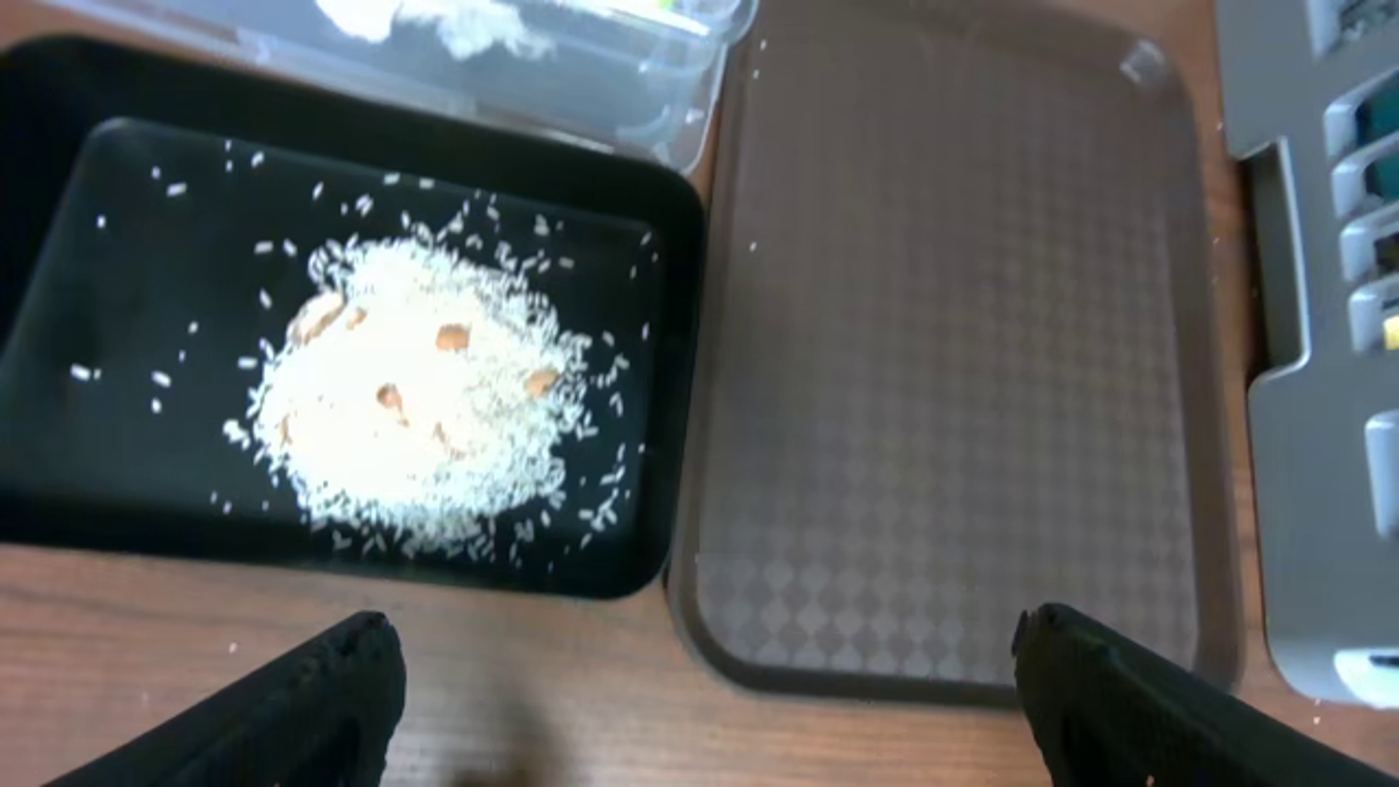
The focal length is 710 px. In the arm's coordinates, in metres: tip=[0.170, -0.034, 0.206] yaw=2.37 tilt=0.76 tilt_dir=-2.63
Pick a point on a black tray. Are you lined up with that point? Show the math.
Black tray: at (114, 468)
Where the gripper would land if lowered vertically: (572, 606)
Error right in the image ≈ -0.174 m
Error up in the image ≈ 0.048 m
Image right, in the arm's axes = (cos(yaw), sin(yaw)) = (cos(2.37), sin(2.37)) = (-0.717, 0.697)
Image up, in the arm's axes = (-sin(yaw), cos(yaw)) = (-0.697, -0.717)
Move = error right * image right + error up * image up = -0.174 * (-0.717, 0.697) + 0.048 * (-0.697, -0.717) = (0.091, -0.156) m
Target = tip + move = (0.170, -0.034) + (0.091, -0.156) = (0.261, -0.190) m
Length of the move = sqrt(0.091^2 + (-0.156)^2) = 0.181 m
Lined up (within 0.02 m)? 0.181 >= 0.02, so no
